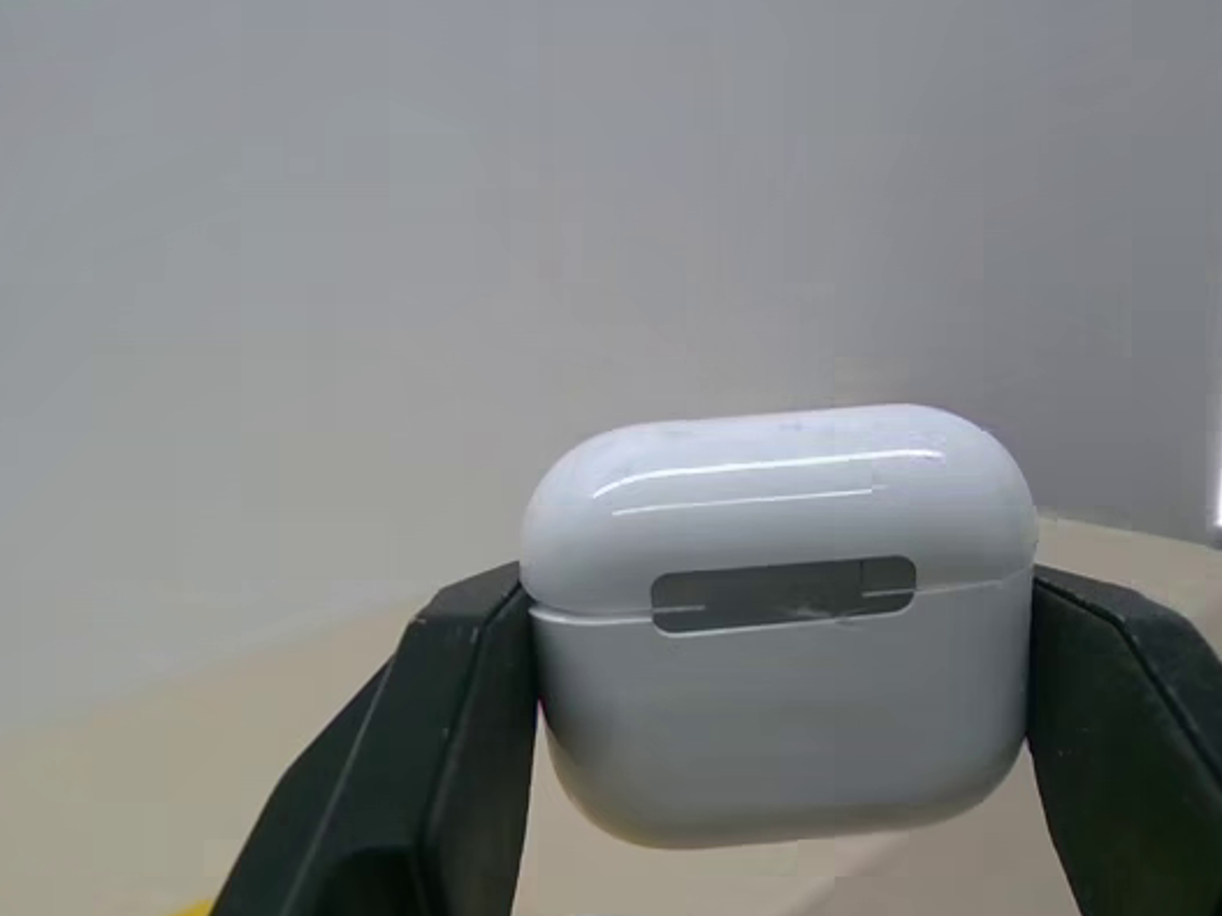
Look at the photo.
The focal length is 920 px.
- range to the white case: 8 centimetres
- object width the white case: 5 centimetres
